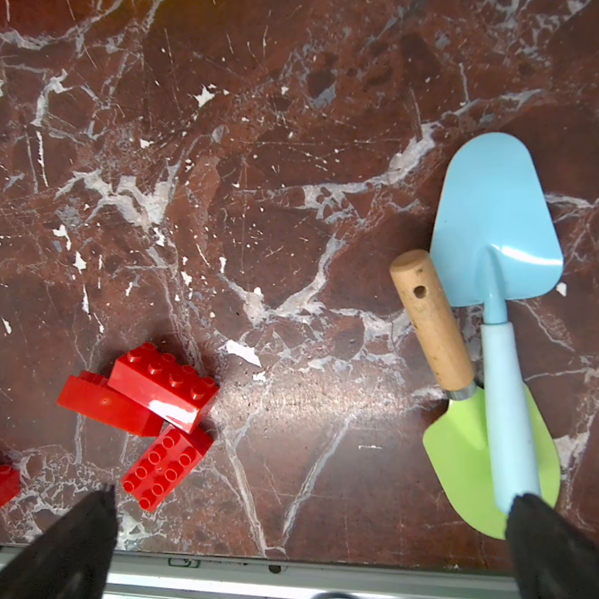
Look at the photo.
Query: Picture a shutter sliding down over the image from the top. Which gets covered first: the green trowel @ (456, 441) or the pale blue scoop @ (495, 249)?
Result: the pale blue scoop
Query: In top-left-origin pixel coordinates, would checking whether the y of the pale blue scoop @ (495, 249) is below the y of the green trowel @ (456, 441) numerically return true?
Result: yes
